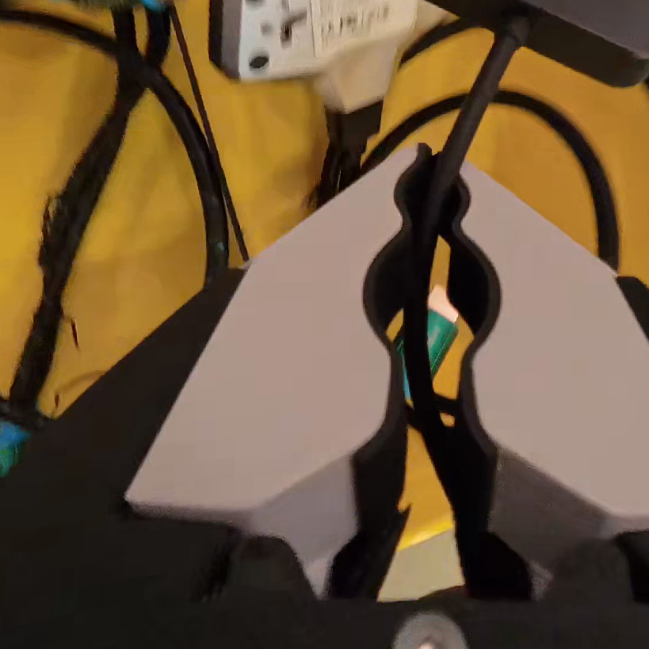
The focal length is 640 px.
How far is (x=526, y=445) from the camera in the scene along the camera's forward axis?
2.78 inches

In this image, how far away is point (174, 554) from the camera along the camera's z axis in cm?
6.8

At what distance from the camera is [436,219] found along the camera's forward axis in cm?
11.9

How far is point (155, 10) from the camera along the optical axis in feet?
0.649

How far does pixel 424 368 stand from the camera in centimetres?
12.7

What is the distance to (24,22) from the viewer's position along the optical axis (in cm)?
20.6

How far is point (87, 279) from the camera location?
0.921 ft

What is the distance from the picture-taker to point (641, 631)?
0.053 meters
